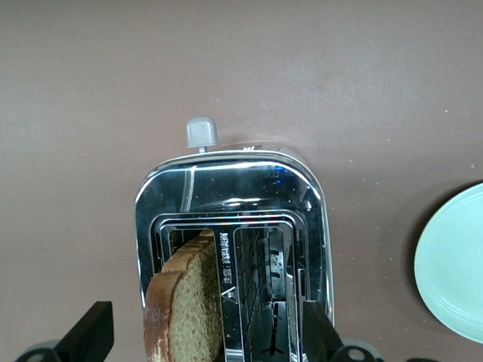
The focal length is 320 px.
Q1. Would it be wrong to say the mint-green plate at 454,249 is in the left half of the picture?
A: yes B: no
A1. A

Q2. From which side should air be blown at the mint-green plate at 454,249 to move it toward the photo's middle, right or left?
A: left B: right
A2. B

